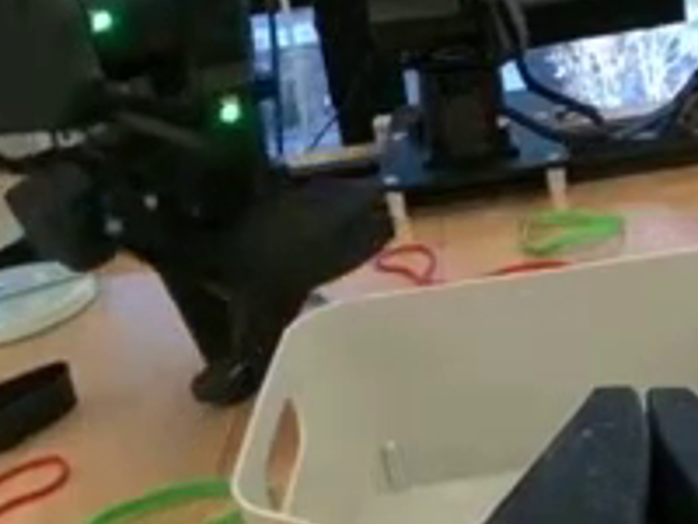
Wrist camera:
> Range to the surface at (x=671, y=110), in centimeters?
72.0 cm
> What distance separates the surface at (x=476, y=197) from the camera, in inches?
29.5 in
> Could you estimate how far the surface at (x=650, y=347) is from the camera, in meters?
0.407 m
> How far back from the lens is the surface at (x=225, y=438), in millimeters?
514 mm
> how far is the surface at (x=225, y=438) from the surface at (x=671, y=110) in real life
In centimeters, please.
37.9 cm
